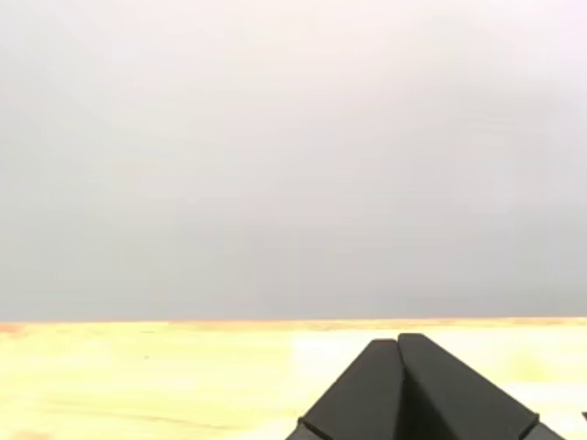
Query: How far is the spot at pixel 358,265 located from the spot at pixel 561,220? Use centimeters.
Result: 32.5 centimeters
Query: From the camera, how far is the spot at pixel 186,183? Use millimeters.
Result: 1018 millimeters
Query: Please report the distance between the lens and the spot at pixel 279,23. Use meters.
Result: 0.948 meters
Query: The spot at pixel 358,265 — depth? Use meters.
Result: 1.073 meters
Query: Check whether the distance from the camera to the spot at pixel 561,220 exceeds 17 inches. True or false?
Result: True
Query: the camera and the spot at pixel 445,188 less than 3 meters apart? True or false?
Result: True
